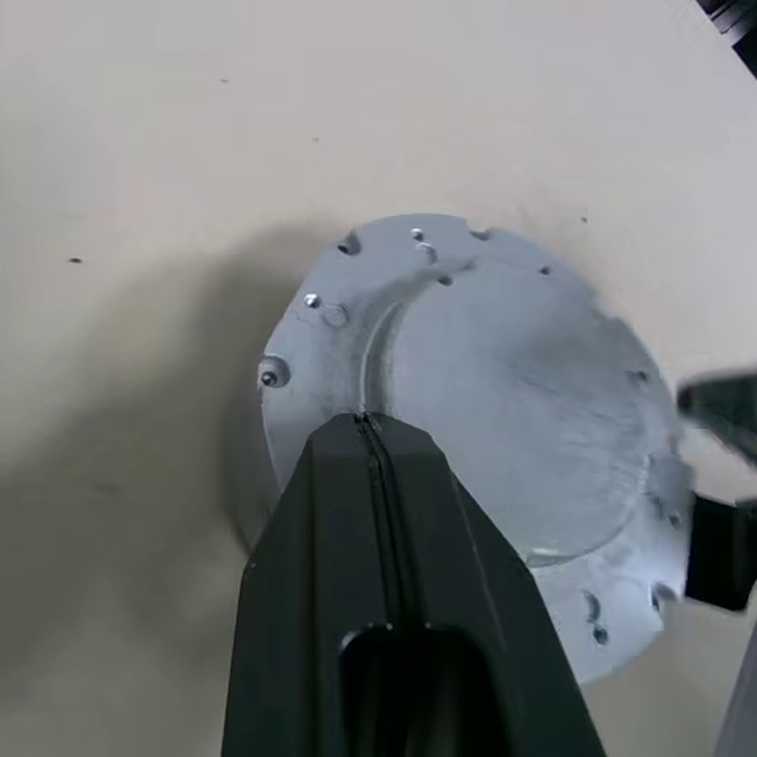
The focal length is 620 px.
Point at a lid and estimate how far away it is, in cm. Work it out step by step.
Pixel: (495, 428)
Edge pixels: (294, 298), (686, 543)
Span in pixels = sqrt((686 - 294)**2 + (543 - 298)**2) = 462 px
Actual span ~ 9.1 cm
Distance from the camera = focal length * actual span / span in pixels = 620 * 9.1 / 462 = 12.2 cm
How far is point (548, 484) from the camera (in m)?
0.113
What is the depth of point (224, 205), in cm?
14.6
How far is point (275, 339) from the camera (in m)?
0.107
